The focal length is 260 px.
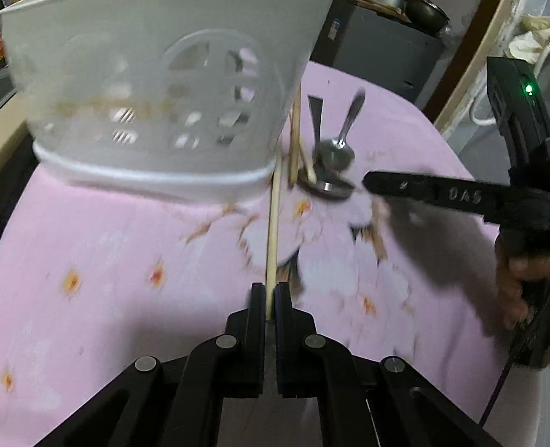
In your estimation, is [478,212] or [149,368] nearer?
[149,368]

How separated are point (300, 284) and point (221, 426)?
0.082m

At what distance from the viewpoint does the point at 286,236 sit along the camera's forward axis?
5.87 inches

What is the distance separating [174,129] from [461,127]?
948 mm

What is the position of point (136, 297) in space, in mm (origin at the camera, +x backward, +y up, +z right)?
(-108, -36, -66)

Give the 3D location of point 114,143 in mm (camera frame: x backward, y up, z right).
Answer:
(-111, 42, -83)

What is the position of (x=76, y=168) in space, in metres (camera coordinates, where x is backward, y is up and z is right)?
(-0.122, 0.034, -0.122)

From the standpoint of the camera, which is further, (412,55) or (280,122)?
(412,55)

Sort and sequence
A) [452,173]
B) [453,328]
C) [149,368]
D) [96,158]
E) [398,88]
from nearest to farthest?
[149,368] → [96,158] → [453,328] → [452,173] → [398,88]

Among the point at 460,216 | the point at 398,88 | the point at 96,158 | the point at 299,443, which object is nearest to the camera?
the point at 299,443

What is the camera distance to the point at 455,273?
16.8 centimetres

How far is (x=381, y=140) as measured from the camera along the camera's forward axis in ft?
0.806

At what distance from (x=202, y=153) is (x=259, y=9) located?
76mm

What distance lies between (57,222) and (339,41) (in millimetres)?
1042

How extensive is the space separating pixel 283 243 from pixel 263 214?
22 millimetres

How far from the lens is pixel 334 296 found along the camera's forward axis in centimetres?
13.2

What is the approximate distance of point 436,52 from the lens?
788mm

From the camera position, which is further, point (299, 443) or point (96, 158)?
point (96, 158)

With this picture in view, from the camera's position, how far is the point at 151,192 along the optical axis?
14.1cm

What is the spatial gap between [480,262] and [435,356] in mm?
118

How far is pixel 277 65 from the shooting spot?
0.093 meters

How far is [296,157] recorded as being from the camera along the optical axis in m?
0.183

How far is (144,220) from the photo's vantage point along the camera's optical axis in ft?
0.437
